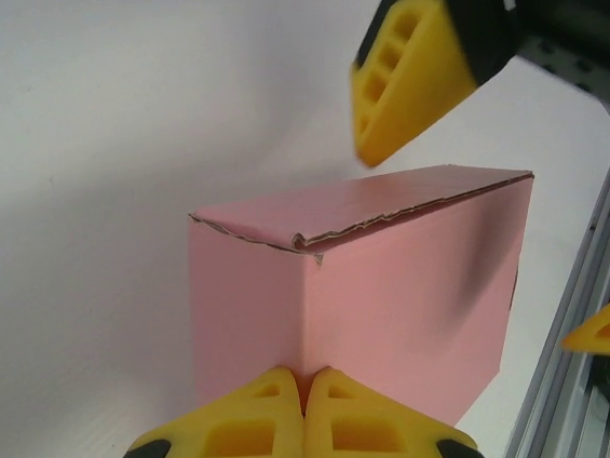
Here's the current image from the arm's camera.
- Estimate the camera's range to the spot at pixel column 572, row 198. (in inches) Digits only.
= 15.9
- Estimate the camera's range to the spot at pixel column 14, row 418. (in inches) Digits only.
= 5.1
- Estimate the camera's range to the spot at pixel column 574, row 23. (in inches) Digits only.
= 4.9
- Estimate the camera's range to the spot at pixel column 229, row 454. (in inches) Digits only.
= 2.7
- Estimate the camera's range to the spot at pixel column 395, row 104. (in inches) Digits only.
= 5.4
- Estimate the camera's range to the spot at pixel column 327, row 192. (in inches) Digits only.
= 5.1
